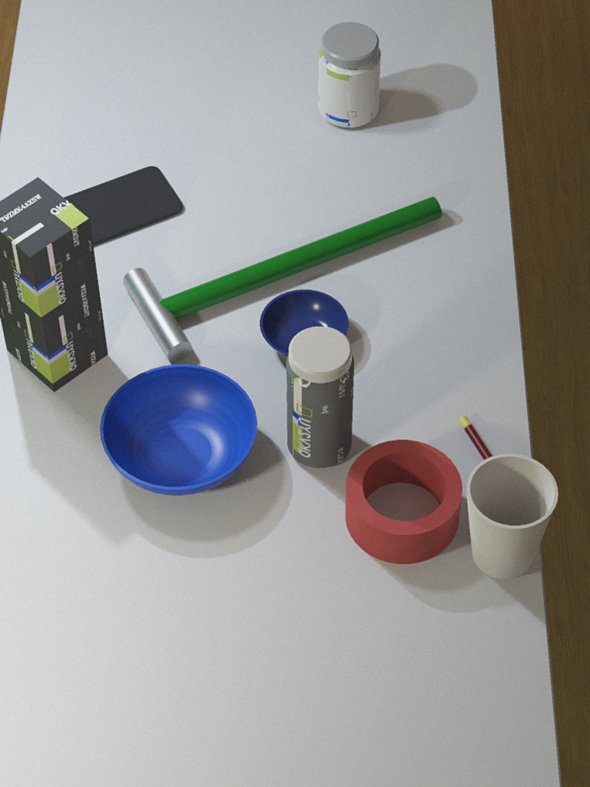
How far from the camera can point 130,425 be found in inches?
68.68

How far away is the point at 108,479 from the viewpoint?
1.72 meters

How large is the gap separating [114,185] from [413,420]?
0.44 m

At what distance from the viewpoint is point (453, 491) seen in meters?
1.66

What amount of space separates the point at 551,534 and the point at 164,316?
3.220 feet

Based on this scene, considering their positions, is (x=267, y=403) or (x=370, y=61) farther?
(x=370, y=61)

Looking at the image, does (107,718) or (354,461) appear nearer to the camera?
(107,718)

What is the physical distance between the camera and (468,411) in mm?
1772

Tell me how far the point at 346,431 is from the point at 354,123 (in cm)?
45.0

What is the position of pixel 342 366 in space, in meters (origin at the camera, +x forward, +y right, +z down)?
(1.622, 0.042, -0.024)

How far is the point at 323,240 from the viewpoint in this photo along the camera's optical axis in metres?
1.88

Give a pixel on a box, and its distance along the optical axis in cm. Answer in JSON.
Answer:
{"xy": [49, 285], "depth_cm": 167.9}

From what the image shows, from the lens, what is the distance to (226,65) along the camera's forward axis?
6.822ft

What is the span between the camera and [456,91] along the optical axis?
2051 mm

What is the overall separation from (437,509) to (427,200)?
40.7 cm

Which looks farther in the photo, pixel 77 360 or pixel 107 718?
pixel 77 360

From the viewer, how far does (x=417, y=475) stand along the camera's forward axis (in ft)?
5.59

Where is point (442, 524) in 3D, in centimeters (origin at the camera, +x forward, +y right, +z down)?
(163.3, 13.2, 11.7)
